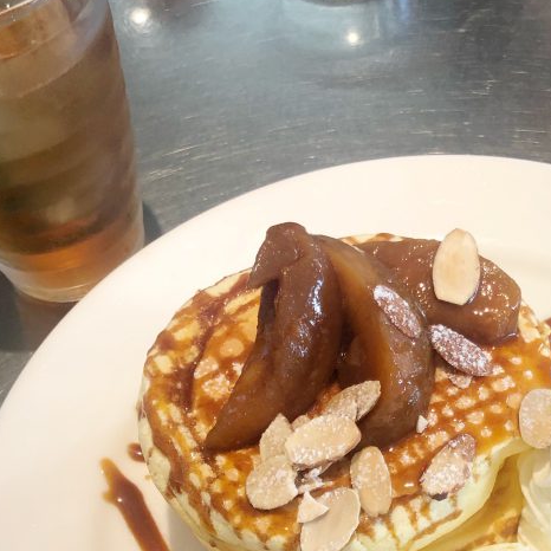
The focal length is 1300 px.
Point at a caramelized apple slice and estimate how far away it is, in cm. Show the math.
Location: (284, 339)
Endpoints: (250, 443), (315, 242)
Size in the image = √((315 − 250)² + (443 − 242)²) = 211 px
Physical size ≈ 5.4 cm
Depth = focal length × physical size / size in the image = 1300 × 5.4 / 211 = 33.3 cm
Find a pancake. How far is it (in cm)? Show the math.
Location: (375, 542)
Endpoints: (140, 433), (517, 501)
Size in the image = √((517 − 140)² + (501 − 433)²) = 383 px
Physical size ≈ 10.3 cm
Depth = focal length × physical size / size in the image = 1300 × 10.3 / 383 = 35.0 cm
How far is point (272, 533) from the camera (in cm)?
33.2
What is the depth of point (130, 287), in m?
0.417
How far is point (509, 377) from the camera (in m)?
0.352
